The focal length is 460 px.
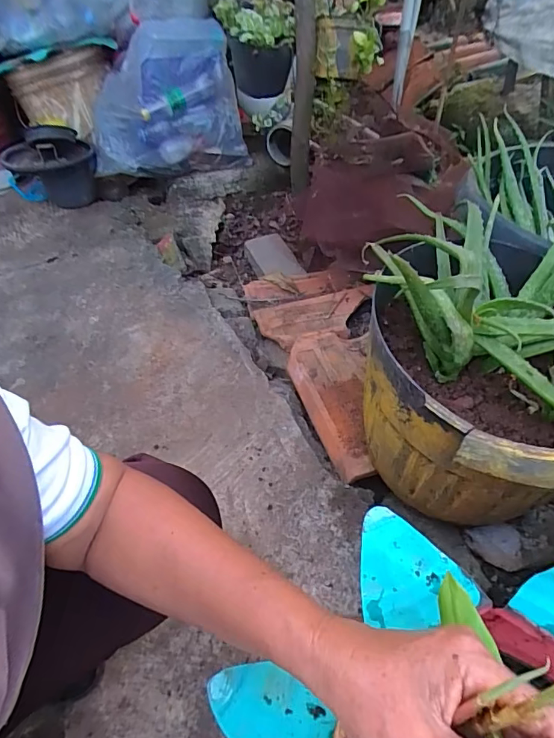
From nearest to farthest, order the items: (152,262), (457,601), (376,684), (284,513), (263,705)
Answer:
(376,684), (457,601), (263,705), (284,513), (152,262)

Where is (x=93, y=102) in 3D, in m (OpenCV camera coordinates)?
(-0.535, -0.778, 1.341)

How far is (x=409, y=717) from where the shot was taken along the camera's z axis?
0.20m

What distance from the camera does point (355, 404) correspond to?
0.84 meters

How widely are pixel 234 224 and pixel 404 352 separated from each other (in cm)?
94.8

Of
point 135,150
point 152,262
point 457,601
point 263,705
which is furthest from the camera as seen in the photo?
point 135,150

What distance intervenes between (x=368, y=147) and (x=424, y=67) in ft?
4.38

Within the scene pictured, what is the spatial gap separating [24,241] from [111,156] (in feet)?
1.13

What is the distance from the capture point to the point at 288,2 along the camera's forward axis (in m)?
1.09

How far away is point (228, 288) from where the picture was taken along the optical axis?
119.7cm

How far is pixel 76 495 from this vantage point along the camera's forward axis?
1.002 ft

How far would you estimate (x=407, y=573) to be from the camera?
35.2 centimetres

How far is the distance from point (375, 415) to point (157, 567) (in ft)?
1.28

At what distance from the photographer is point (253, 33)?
3.483ft

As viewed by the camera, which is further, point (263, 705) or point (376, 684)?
point (263, 705)

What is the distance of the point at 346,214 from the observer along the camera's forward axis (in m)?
1.07

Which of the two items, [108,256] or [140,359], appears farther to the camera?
[108,256]

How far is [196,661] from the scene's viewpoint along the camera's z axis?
0.61 m

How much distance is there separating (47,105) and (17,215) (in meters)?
0.32

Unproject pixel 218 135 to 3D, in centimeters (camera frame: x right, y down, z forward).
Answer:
(-17.6, -70.2, 137.9)

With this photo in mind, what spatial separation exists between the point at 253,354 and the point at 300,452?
0.29m

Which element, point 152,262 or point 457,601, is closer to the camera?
point 457,601

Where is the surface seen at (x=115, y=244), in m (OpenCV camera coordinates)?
(-0.432, -0.333, 1.231)
